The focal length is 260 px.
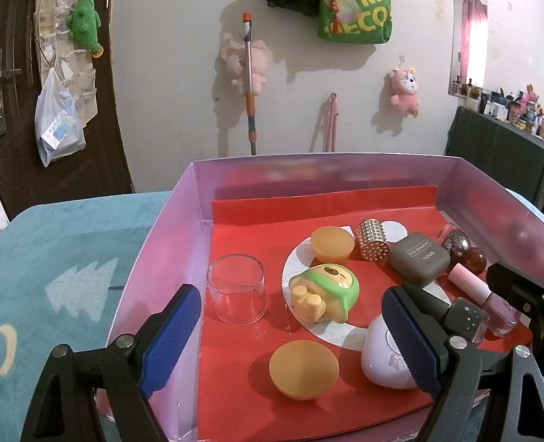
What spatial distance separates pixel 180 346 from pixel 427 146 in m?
1.534

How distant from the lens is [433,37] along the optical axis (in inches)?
33.70

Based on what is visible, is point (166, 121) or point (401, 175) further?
point (166, 121)

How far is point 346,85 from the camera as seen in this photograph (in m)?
1.039

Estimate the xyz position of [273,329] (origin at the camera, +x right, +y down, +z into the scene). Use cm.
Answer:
(0.0, 7.3, 16.2)

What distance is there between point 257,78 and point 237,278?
0.987 m

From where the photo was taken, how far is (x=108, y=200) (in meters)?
0.324

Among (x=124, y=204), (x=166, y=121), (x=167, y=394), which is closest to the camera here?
(x=167, y=394)

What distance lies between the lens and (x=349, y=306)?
0.486ft

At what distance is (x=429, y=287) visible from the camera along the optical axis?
178 millimetres

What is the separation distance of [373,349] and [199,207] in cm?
19.7

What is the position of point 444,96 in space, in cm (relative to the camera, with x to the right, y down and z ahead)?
(93.1, -68.6, 104.6)

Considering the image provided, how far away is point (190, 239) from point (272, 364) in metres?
0.128

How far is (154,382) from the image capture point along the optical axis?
0.063 m

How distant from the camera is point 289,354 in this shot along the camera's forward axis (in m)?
0.127

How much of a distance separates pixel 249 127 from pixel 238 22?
497mm

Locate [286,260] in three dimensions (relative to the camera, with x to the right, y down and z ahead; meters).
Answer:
(0.012, 0.033, 0.217)

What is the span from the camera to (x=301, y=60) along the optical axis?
3.183ft

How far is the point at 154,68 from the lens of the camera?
939mm

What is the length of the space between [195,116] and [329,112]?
62.9 cm

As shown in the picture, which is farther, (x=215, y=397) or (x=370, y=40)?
(x=370, y=40)

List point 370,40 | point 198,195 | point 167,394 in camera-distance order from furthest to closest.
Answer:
point 370,40 → point 198,195 → point 167,394

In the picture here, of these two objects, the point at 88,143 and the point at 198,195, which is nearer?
the point at 198,195
